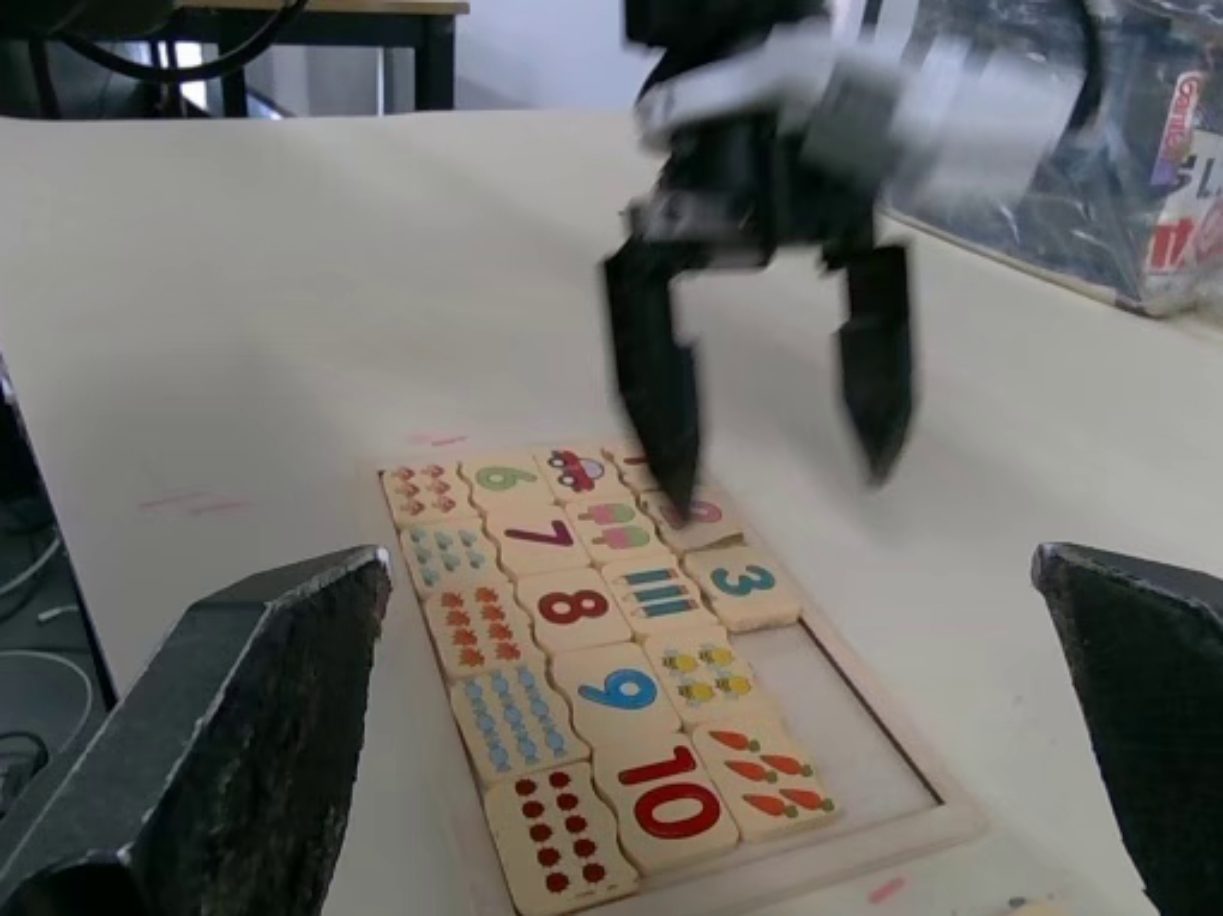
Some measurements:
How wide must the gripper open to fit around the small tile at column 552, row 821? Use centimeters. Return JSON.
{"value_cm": 2.7}
